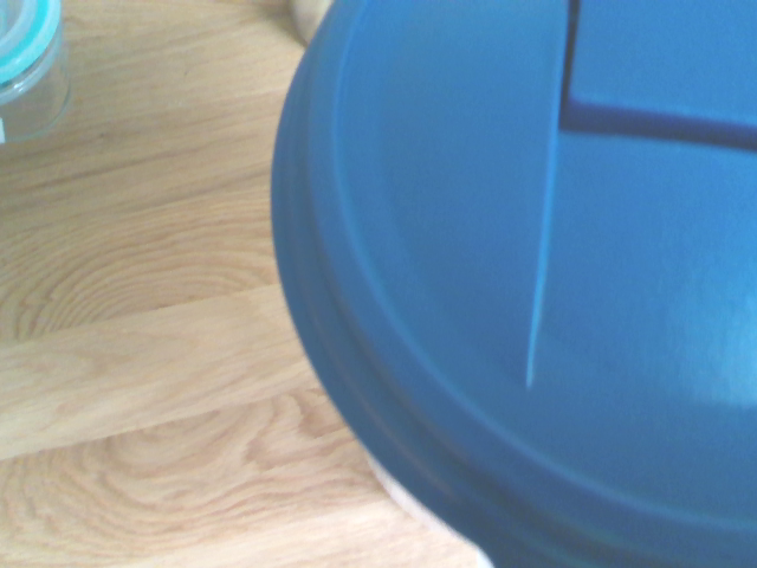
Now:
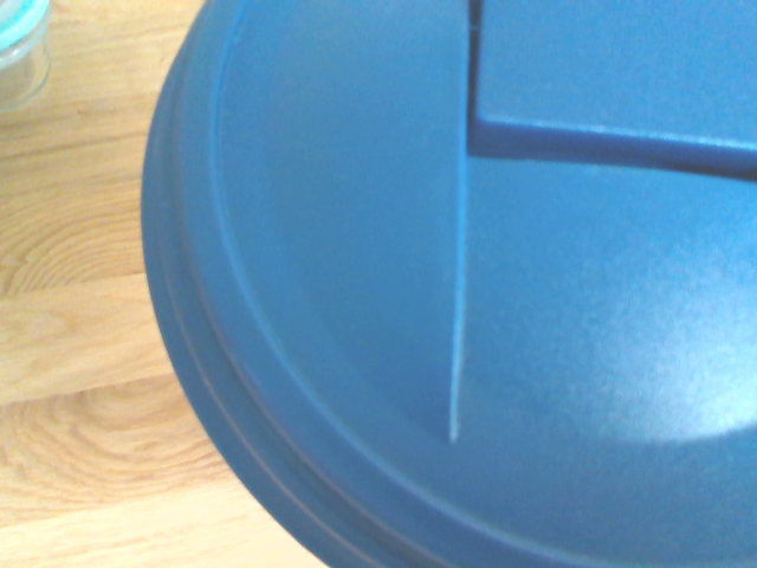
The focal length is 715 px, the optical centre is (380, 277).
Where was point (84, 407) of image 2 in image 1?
[112, 454]
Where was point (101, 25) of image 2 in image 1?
[122, 39]
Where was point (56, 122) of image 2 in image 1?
[78, 147]
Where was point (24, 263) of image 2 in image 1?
[49, 300]
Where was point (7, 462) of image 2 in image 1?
[36, 514]
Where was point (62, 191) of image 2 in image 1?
[86, 221]
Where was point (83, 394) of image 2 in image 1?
[111, 440]
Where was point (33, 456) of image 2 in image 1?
[62, 507]
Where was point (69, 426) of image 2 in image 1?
[97, 475]
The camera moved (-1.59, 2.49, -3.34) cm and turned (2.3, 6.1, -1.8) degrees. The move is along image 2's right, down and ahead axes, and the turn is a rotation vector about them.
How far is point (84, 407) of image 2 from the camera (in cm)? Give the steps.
Match in image 1: (112, 454)
Lens distortion: small
Without the rotation = (112, 454) rotated by (-2.3, -6.1, 1.8) degrees = (11, 484)
Disparity in y = 484 - 407 = 77 px
Pixels from centre = 484 - 277 = 207 px
Depth = (focal length · move down - pixels from centre · move ahead) / disparity = (715 · 2.49 - 207 · (-3.34)) / 77 = (1780.35 - (-691.38)) / 77 = 2471.73 / 77 = 32.1 cm
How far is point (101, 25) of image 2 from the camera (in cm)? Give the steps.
Match in image 1: (122, 39)
Lens distortion: small
Without the rotation = (122, 39) rotated by (-2.3, -6.1, 1.8) degrees = (44, 51)
Disparity in x = 44 - 101 = -57 px
Pixels from centre = 44 - 380 = -336 px
Depth = (focal length · move right - pixels from centre · move ahead) / disparity = (715 · (-1.59) - (-336) · (-3.34)) / (-57) = (-1136.85 - 1122.24) / (-57) = -2259.09 / (-57) = 39.6 cm
